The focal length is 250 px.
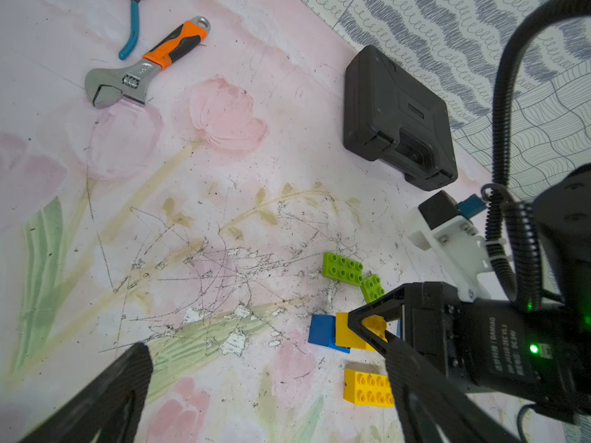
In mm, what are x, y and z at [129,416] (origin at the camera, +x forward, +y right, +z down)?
(79, -56, 61)

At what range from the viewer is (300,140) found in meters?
0.389

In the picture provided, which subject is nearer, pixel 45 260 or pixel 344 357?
pixel 45 260

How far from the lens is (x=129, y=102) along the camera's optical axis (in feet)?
0.844

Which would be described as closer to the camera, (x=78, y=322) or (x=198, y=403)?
(x=78, y=322)

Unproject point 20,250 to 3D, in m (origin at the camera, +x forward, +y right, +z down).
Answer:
(0.183, -0.228, 0.022)

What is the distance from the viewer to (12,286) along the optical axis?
0.175 meters

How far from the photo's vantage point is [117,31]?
10.54 inches

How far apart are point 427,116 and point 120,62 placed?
502mm

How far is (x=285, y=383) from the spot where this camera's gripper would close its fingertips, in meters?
0.221

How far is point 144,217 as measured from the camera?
0.240 m

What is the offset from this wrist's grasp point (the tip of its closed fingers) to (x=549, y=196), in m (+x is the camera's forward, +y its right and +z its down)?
(0.042, 0.135, -0.060)

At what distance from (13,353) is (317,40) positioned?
584mm

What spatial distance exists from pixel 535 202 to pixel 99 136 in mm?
344

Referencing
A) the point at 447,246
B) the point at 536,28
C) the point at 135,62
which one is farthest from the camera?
the point at 135,62

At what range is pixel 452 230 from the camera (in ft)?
0.739

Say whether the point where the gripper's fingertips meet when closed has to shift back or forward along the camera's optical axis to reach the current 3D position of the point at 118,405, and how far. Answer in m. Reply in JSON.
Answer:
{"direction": "back", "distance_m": 0.023}

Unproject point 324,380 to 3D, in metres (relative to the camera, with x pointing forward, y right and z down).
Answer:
(0.310, 0.032, 0.179)

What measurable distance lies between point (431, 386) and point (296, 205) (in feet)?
0.937

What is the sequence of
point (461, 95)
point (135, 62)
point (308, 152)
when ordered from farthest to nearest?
point (461, 95) > point (308, 152) > point (135, 62)

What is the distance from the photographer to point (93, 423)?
0.062m

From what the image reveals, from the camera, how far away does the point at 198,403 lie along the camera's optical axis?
229mm

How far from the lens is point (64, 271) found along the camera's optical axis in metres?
0.195

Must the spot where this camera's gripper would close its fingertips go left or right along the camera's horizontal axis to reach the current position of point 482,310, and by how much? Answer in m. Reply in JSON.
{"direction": "right", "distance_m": 0.137}

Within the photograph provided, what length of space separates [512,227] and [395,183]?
14.79 inches

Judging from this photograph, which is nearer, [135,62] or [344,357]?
[135,62]

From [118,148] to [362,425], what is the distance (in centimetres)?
41.7
